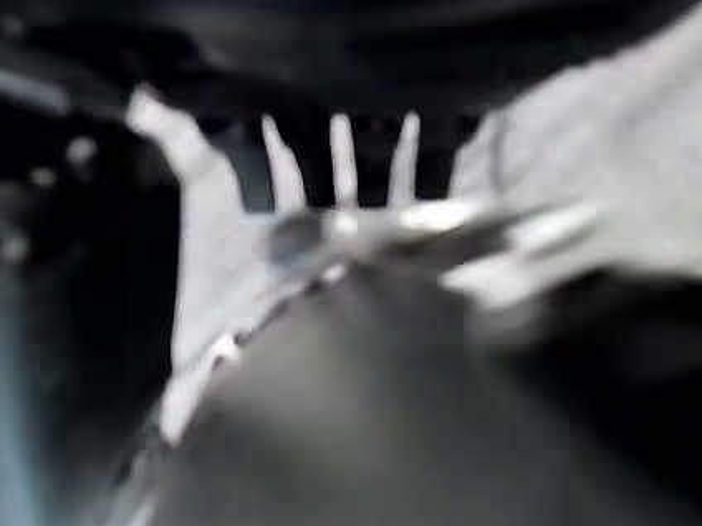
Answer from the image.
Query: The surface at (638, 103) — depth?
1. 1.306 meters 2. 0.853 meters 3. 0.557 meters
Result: 3.
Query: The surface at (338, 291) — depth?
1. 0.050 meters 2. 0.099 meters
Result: 2.
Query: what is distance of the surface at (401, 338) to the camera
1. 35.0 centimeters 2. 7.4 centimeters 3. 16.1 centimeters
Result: 2.
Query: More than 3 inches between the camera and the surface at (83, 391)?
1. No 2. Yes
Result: 1.
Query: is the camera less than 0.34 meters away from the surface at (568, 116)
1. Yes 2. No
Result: 2.
